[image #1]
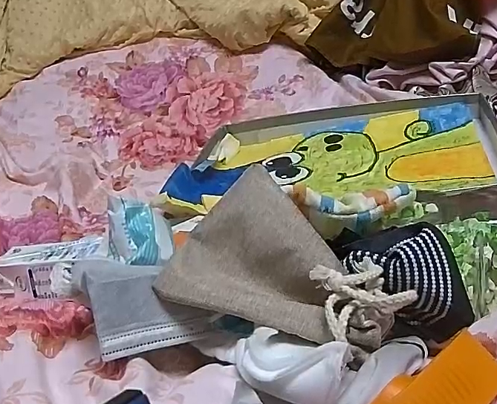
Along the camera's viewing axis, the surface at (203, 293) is 329 mm out.
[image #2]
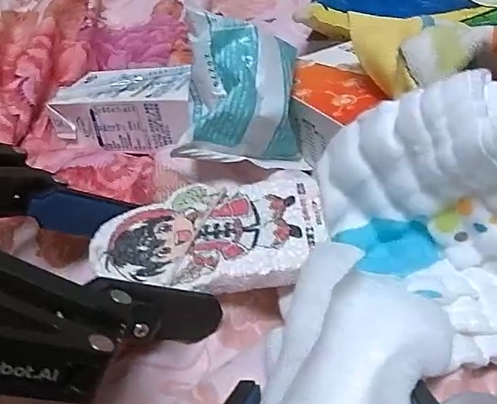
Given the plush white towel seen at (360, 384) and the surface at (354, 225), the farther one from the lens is the surface at (354, 225).
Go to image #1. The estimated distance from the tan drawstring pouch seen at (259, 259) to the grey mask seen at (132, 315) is 88 mm.
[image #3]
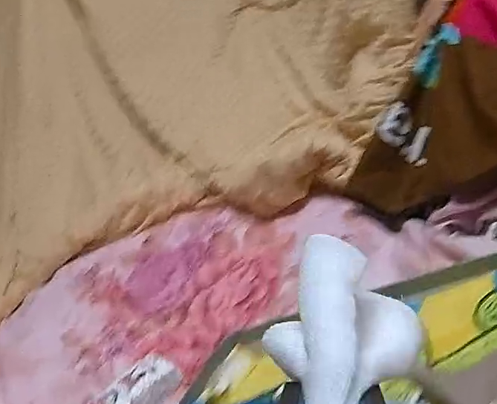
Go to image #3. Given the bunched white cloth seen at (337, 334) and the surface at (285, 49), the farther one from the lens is the surface at (285, 49).
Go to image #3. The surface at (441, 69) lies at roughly 653 mm from the camera.
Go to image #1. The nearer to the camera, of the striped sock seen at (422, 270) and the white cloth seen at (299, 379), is the white cloth.
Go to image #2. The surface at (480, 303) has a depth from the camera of 183 mm.
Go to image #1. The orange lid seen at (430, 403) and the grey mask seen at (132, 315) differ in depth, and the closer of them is the orange lid.
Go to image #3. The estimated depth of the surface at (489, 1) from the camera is 578 mm.
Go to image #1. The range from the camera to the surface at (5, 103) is 929 mm.
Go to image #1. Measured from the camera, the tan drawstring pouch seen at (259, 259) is 351 mm away.
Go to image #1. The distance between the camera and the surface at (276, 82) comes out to 956 mm.
